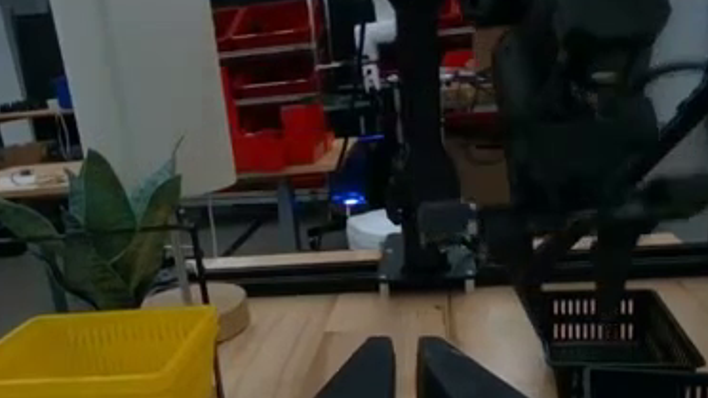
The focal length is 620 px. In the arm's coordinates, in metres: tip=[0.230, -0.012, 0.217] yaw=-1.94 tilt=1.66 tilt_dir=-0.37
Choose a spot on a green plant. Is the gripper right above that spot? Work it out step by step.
Green plant: pixel (101, 256)
Where the gripper would land: below the picture
Error right in the picture ≈ -0.223 m
Error up in the picture ≈ 0.376 m
Picture right, in the arm's axes = (cos(yaw), sin(yaw)) = (cos(-1.94), sin(-1.94)) = (-0.361, -0.933)
Picture up, in the arm's axes = (-sin(yaw), cos(yaw)) = (0.933, -0.361)
Move = error right * picture right + error up * picture up = -0.223 * (-0.361, -0.933) + 0.376 * (0.933, -0.361) = (0.431, 0.072) m
Target = tip + move = (0.230, -0.012) + (0.431, 0.072) = (0.661, 0.060) m
Length of the move = sqrt(0.431^2 + 0.072^2) = 0.437 m
Lined up (within 0.02 m)? 0.437 >= 0.02, so no
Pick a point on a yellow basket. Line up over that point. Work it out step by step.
Yellow basket: pixel (84, 393)
Where the gripper would land: below the picture
Error right in the picture ≈ -0.191 m
Error up in the picture ≈ 0.247 m
Picture right, in the arm's axes = (cos(yaw), sin(yaw)) = (cos(-1.94), sin(-1.94)) = (-0.361, -0.933)
Picture up, in the arm's axes = (-sin(yaw), cos(yaw)) = (0.933, -0.361)
Move = error right * picture right + error up * picture up = -0.191 * (-0.361, -0.933) + 0.247 * (0.933, -0.361) = (0.299, 0.089) m
Target = tip + move = (0.230, -0.012) + (0.299, 0.089) = (0.529, 0.077) m
Length of the move = sqrt(0.299^2 + 0.089^2) = 0.312 m
Already lined up (within 0.02 m)? 0.312 >= 0.02, so no
